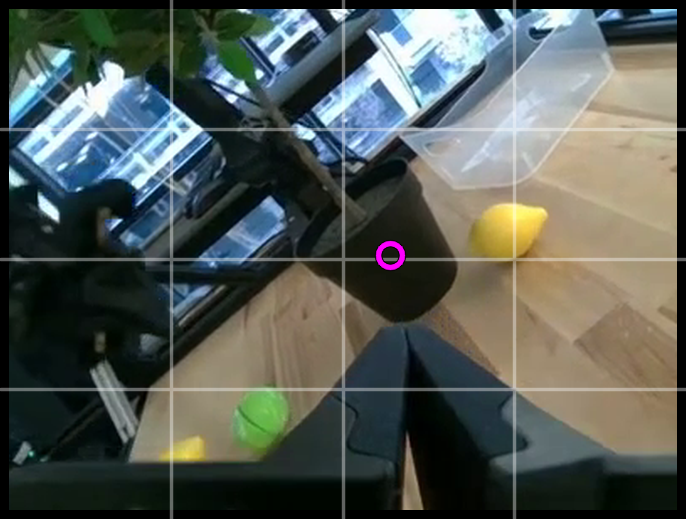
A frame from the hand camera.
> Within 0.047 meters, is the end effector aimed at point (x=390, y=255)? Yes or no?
No.
